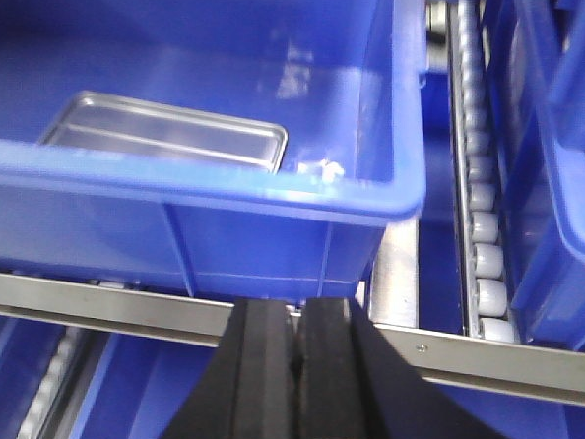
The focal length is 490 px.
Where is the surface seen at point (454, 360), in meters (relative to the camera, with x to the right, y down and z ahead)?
(0.128, 0.112, 0.395)

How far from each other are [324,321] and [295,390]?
0.071 ft

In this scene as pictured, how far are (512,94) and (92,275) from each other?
1.331 ft

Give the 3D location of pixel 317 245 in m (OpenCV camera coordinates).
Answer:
(0.016, 0.017, 0.315)

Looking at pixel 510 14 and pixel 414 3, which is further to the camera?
pixel 510 14

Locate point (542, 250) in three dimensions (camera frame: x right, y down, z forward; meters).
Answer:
(0.167, 0.021, 0.332)

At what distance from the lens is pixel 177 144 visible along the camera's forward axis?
1.585 ft

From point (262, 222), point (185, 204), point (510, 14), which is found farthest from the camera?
point (510, 14)

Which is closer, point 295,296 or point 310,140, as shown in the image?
point 295,296

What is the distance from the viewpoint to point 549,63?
1.043ft

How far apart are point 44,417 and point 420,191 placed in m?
0.751

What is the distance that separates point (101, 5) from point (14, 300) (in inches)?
13.14

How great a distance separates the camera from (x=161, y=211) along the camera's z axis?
0.287 m

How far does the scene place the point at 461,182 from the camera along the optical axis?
49.8 centimetres

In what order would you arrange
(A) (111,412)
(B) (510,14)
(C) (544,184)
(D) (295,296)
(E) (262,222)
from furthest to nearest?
(A) (111,412), (B) (510,14), (D) (295,296), (C) (544,184), (E) (262,222)

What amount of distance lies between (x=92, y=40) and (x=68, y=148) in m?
0.177

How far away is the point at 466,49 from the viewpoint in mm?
622

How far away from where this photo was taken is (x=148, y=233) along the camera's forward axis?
12.72 inches

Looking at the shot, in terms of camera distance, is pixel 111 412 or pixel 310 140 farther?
pixel 111 412

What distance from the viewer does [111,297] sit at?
0.405 meters

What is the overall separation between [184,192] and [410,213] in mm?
119

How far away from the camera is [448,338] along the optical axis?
36.8 cm

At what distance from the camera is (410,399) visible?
77 millimetres
